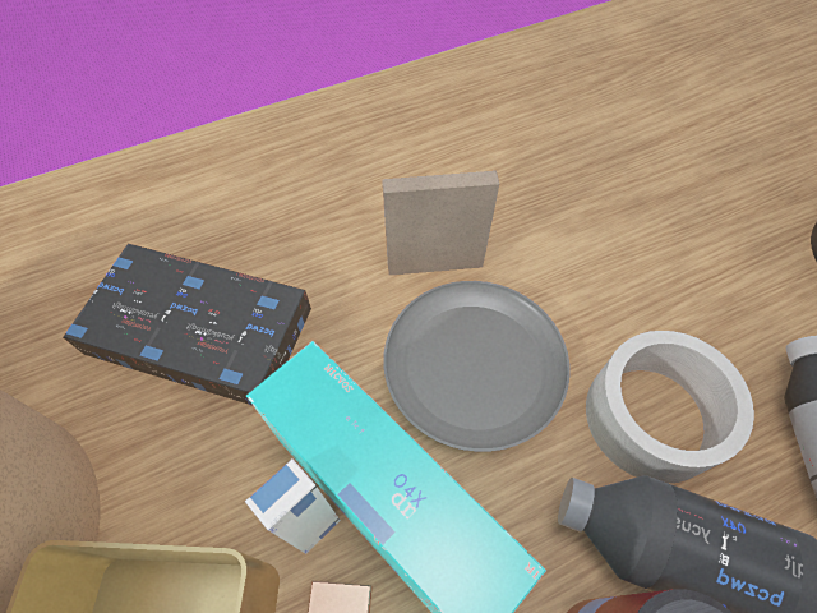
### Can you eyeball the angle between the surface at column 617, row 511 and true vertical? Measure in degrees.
55 degrees

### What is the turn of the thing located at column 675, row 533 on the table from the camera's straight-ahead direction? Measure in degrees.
69 degrees

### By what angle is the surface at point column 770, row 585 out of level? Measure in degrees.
22 degrees

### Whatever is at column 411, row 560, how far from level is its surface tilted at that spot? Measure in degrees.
0 degrees

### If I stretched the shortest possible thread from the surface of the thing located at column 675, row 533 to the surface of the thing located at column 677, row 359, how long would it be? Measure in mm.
10 millimetres

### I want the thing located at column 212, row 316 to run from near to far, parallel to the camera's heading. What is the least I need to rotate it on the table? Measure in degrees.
73 degrees

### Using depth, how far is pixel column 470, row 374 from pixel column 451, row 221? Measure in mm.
119 millimetres

